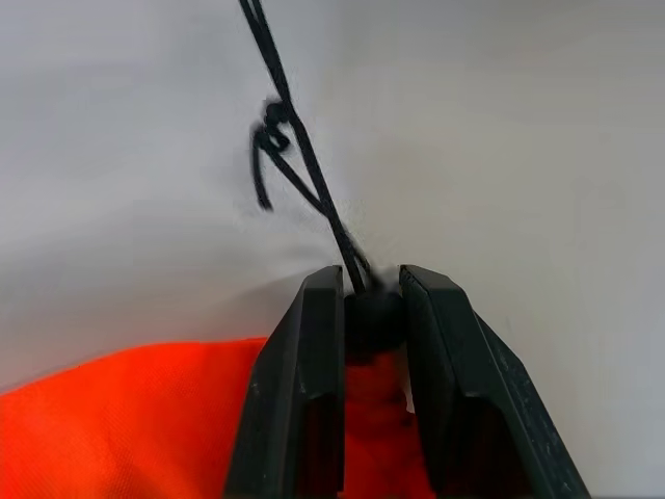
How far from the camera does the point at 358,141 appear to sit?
0.12m

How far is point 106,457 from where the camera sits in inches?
3.39

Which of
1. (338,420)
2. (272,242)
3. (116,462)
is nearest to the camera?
(338,420)

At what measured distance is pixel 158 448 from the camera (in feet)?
0.28

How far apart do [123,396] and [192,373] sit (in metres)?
0.02

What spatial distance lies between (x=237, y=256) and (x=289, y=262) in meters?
0.01

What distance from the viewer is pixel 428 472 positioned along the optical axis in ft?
0.24

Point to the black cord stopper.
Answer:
(373,315)

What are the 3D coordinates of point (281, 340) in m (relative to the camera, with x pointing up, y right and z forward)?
(-0.015, -0.009, 0.070)

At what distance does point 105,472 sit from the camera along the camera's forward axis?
8.5cm

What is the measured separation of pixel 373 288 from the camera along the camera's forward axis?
0.10m

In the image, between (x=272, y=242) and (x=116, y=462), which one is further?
(x=272, y=242)

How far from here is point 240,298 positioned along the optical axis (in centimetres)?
10.3

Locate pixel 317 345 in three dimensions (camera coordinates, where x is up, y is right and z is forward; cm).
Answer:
(-1.6, -0.3, 6.7)

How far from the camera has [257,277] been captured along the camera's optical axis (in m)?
0.10

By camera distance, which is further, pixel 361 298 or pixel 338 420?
pixel 361 298
